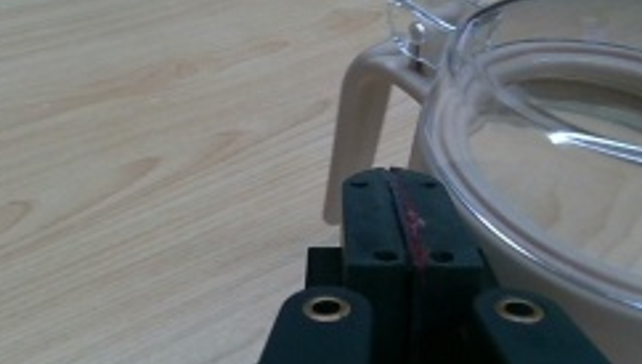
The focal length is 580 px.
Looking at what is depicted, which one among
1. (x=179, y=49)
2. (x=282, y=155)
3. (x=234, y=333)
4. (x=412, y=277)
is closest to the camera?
(x=412, y=277)

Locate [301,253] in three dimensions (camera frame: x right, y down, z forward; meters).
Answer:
(-0.007, 0.025, 0.204)

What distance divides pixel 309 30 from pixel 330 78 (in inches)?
1.96

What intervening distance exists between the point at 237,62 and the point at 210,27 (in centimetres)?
3.9

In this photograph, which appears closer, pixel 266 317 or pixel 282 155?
pixel 266 317

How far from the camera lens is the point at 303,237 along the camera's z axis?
20.9 centimetres

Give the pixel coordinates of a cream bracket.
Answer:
[367,118]

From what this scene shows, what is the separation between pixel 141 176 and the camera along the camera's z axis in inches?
9.05

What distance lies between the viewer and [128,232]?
8.18 inches

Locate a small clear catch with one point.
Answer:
(428, 11)

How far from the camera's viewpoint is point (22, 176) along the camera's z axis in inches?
8.91

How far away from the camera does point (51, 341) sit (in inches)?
6.87

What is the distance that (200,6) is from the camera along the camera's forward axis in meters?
0.338

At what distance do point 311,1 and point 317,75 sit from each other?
83 mm

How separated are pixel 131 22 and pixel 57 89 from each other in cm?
6.9

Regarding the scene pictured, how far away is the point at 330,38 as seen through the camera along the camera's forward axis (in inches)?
12.55

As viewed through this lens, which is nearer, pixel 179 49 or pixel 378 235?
pixel 378 235

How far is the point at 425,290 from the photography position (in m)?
0.078

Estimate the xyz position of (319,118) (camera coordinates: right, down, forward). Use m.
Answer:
(0.000, -0.029, 0.263)
